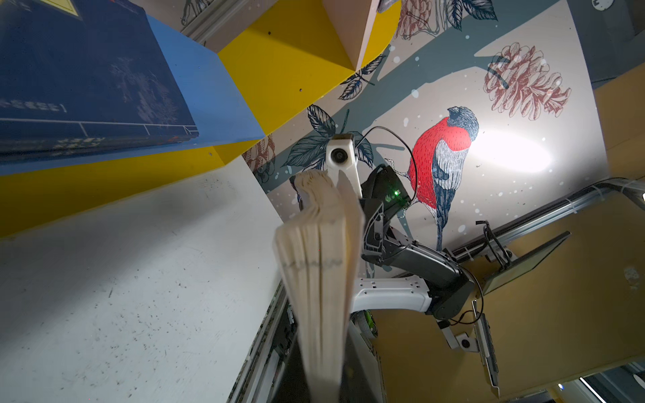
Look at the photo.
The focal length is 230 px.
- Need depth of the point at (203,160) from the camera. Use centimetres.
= 51.2
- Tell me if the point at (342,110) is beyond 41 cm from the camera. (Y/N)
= Y.
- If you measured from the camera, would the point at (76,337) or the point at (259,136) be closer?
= point at (76,337)
